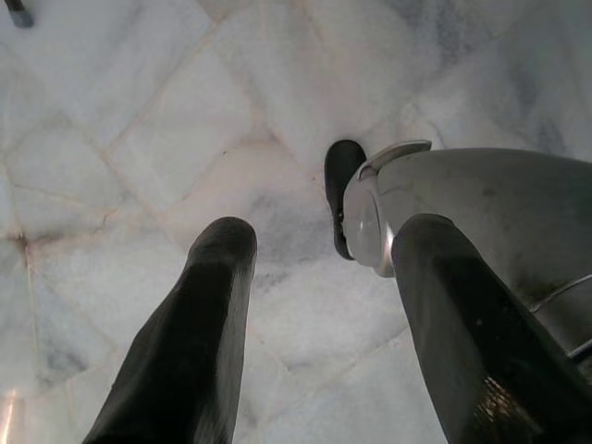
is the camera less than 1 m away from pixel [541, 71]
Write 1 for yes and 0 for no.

1

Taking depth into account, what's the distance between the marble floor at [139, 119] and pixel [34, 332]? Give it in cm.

About 42.3 cm.

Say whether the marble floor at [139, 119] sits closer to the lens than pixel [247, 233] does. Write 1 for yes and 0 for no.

0

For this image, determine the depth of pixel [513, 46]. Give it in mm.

About 546 mm.

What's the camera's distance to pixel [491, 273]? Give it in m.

About 0.073 m.

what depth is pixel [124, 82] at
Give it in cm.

About 57.6 cm.

